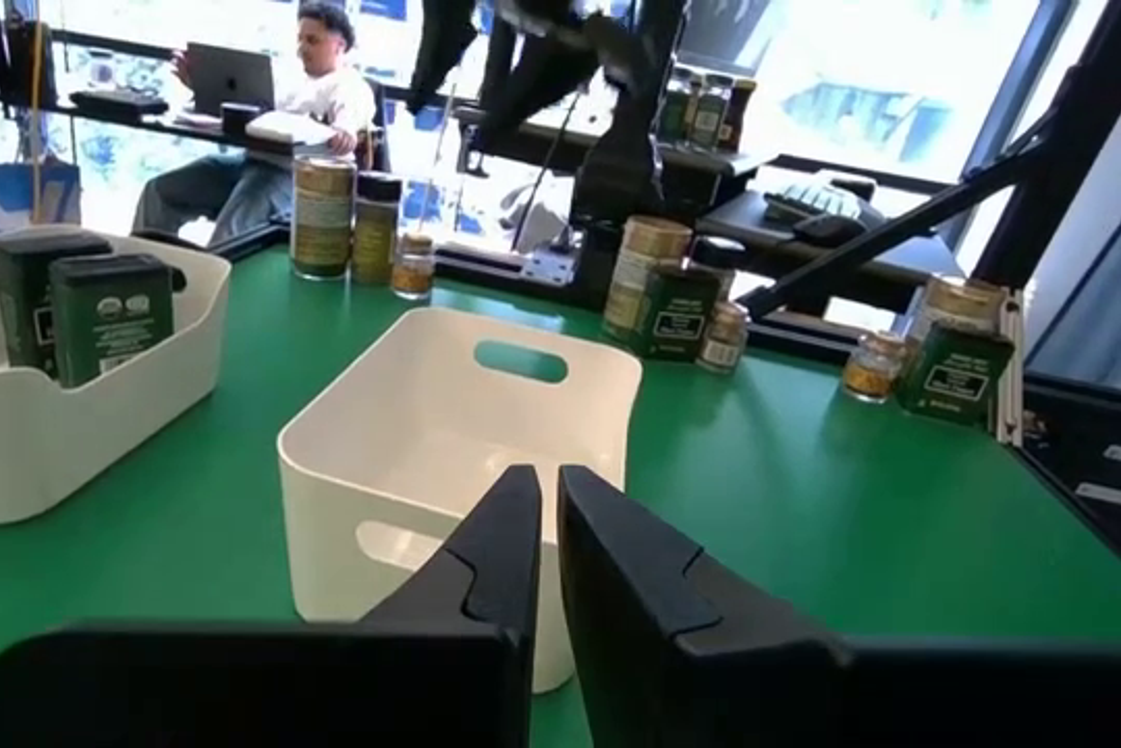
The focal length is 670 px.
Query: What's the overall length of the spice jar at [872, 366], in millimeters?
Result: ~64 millimeters.
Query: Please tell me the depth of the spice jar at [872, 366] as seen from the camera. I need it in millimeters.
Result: ~593 millimeters.
